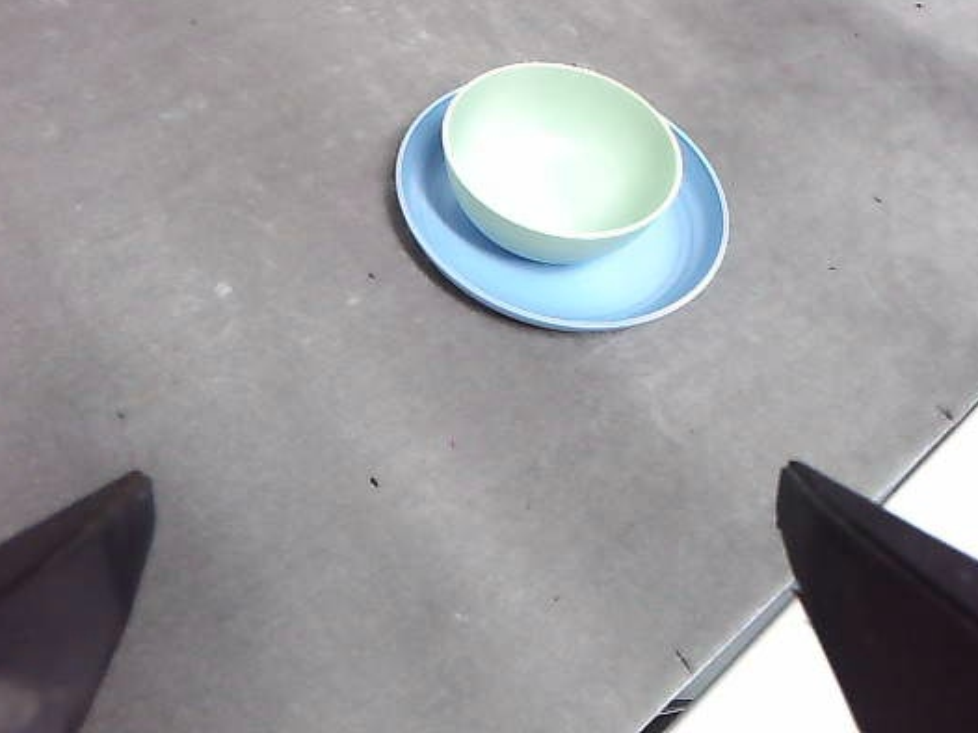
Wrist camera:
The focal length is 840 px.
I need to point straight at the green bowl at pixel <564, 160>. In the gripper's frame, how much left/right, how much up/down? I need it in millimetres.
Aligning the claw with the green bowl at pixel <564, 160> in the end effector's frame takes 61 millimetres to the right and 44 millimetres down.

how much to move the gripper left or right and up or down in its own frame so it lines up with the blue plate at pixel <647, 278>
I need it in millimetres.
Shift 103 millimetres to the right and 96 millimetres down.

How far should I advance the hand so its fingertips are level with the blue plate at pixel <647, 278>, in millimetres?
That'd be 358 millimetres.

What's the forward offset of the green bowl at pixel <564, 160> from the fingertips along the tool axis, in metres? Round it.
0.44 metres ahead.

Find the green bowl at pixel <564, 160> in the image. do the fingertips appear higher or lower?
In the image, the fingertips appear lower than the green bowl at pixel <564, 160>.

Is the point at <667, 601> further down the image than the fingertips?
Yes.

